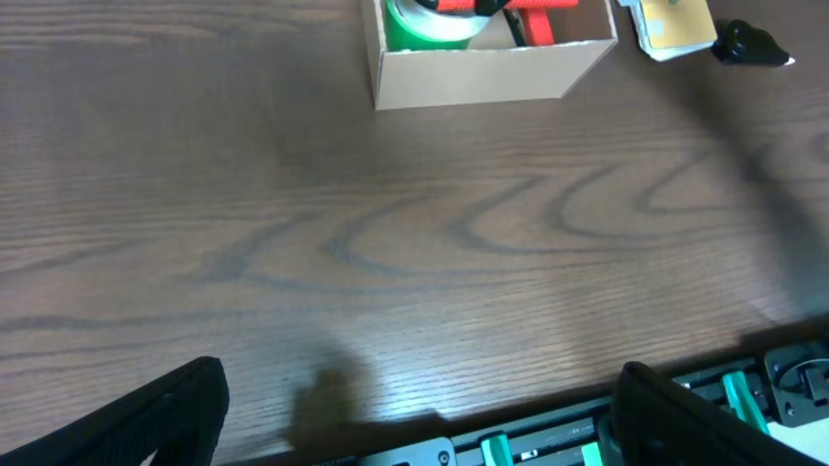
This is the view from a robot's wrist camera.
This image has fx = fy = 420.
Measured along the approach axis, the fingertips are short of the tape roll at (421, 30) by 30.9 centimeters.
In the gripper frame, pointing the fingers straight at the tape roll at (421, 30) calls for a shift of 0.3 centimeters right and 7.1 centimeters up.
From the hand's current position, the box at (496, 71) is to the right.
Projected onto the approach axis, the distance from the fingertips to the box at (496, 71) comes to 30.1 centimeters.
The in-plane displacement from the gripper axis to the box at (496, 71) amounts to 6.5 centimeters right and 3.9 centimeters up.
